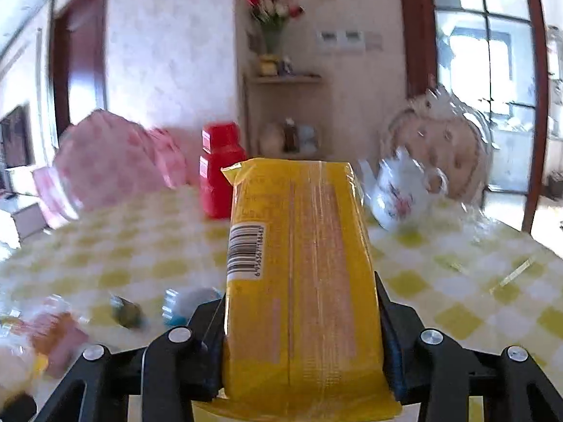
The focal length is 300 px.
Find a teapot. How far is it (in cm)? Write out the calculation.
Location: (401, 197)
Edges: (395, 157), (418, 223)
Apparent span = √((418 - 395)² + (223 - 157)²) = 70 px
Real span ≈ 14.3 cm
Depth = focal length × real span / apparent span = 300 × 14.3 / 70 = 61.3 cm
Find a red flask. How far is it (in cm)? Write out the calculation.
Location: (224, 151)
Edges: (223, 123), (223, 218)
Apparent span = 218 - 123 = 95 px
Real span ≈ 23.3 cm
Depth = focal length × real span / apparent span = 300 × 23.3 / 95 = 73.6 cm
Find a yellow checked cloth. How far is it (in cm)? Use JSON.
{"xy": [476, 280], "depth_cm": 41.7}
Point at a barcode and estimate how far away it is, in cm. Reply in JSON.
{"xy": [245, 238], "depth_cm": 10.3}
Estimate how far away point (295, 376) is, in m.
0.07
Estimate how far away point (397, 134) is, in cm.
134.3
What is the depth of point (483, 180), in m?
1.14
